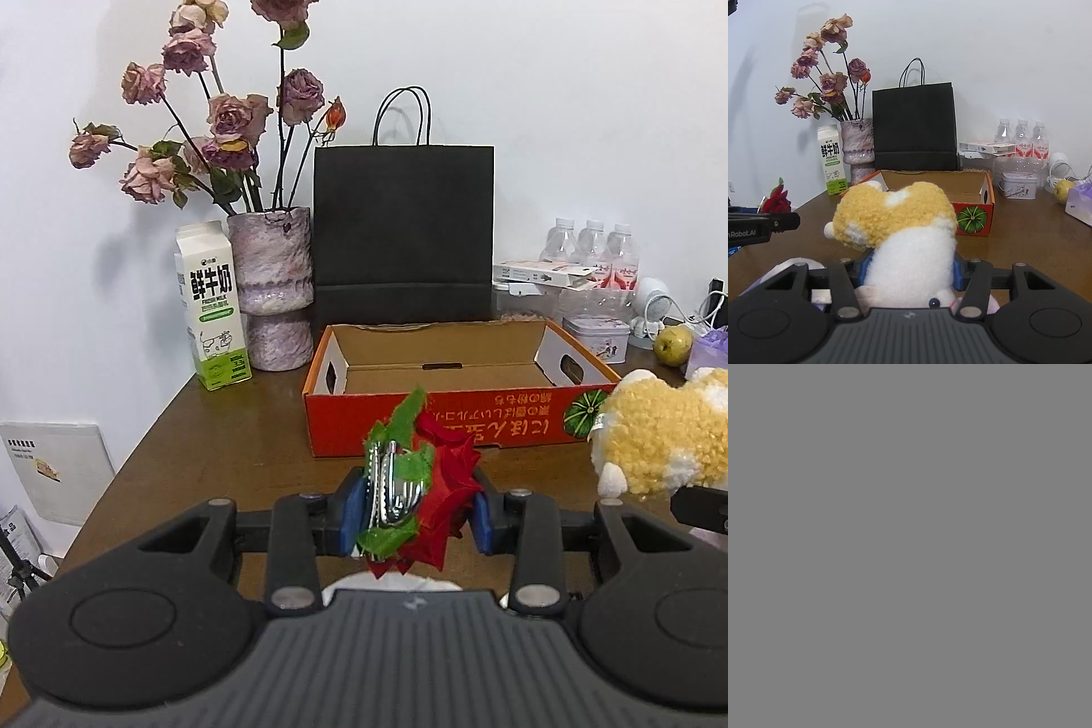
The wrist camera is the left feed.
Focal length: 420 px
the brown wooden table near (206,448) distance from viewpoint: 42 cm.
the black paper bag near (402,236) width (real): 25 cm.
which farther the milk carton near (212,303) or the yellow-and-white plush toy near (682,437): The milk carton.
